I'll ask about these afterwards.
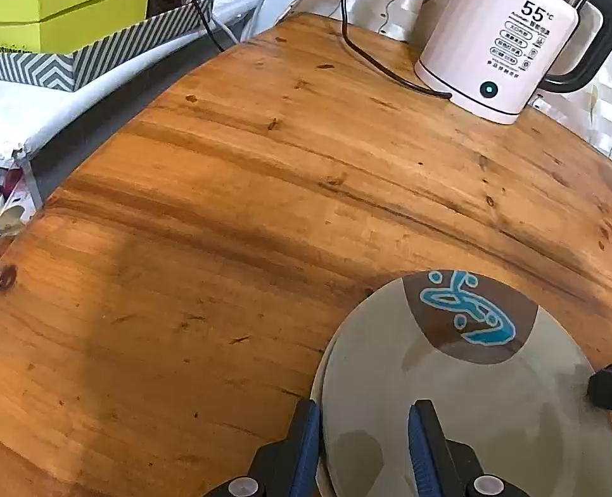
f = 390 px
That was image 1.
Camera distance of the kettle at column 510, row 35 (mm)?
324 mm.
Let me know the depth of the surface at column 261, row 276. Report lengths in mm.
189 mm.
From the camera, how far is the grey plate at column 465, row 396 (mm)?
149 mm.
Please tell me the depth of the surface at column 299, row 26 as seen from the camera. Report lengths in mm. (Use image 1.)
462 mm.
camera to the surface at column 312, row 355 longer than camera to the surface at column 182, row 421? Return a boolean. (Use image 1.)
True
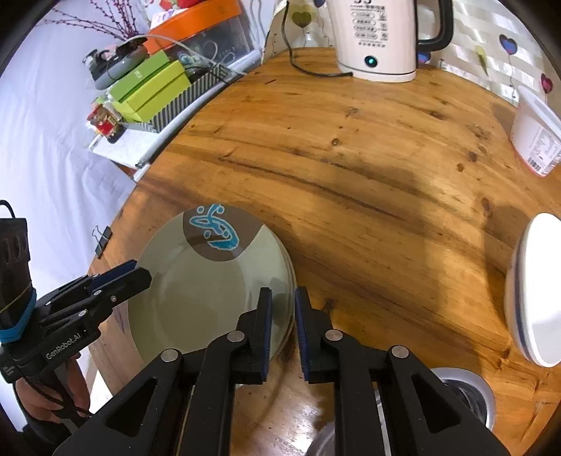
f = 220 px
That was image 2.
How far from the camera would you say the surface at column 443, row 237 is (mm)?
140 mm.
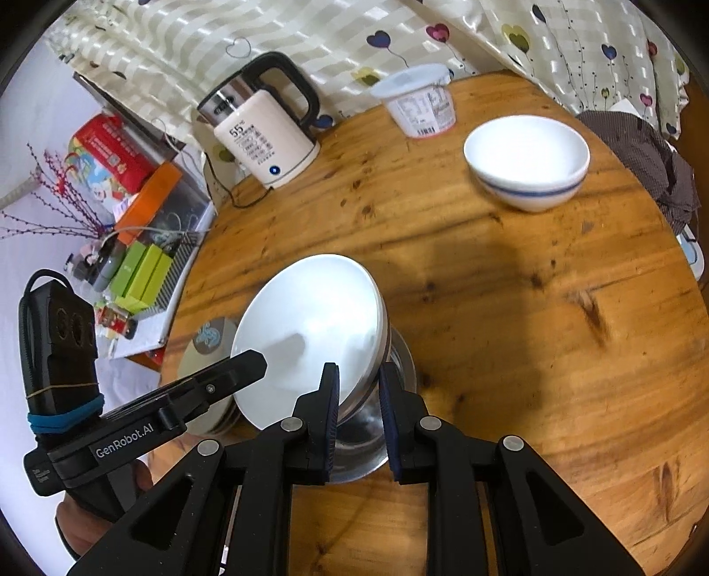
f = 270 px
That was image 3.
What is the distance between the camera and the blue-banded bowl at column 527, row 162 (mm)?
193 mm.
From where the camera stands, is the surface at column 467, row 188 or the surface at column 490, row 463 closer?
The surface at column 490, row 463.
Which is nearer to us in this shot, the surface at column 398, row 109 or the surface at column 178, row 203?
The surface at column 398, row 109.
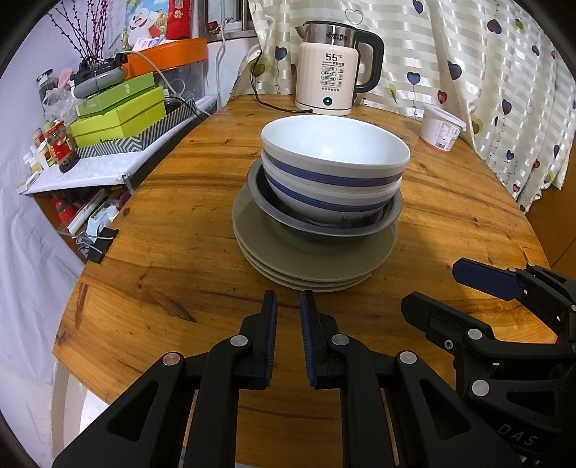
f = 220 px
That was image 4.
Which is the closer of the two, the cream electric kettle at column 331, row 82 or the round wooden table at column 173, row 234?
The round wooden table.
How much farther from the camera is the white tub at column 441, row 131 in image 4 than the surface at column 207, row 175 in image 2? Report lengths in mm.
120 mm.
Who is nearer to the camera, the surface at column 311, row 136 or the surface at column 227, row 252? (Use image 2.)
The surface at column 227, row 252.
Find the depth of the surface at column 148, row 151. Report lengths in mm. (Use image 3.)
564 mm.
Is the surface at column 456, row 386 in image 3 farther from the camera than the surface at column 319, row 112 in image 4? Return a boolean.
False
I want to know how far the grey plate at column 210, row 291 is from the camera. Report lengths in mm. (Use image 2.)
144 mm.
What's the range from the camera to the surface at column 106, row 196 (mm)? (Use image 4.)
591 mm.
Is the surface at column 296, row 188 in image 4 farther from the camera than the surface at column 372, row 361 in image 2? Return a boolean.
True
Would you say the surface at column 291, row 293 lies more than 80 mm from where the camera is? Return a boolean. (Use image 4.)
True
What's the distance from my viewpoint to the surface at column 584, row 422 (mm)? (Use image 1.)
138 mm.
